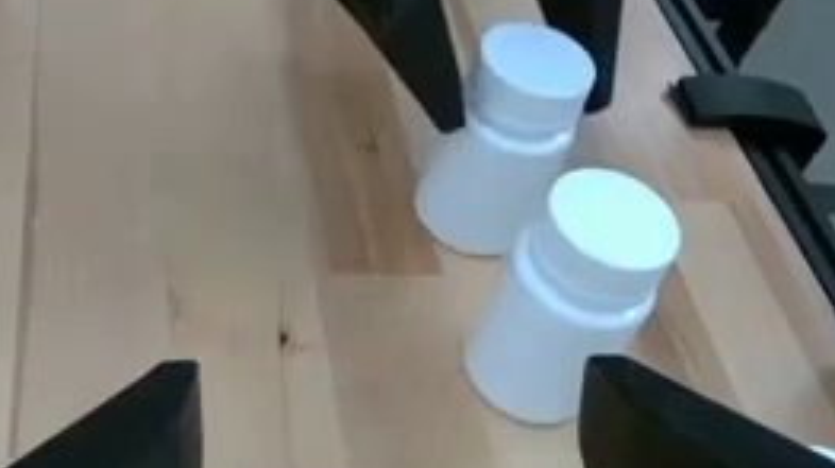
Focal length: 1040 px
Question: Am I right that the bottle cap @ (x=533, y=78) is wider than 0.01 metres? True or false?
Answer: true

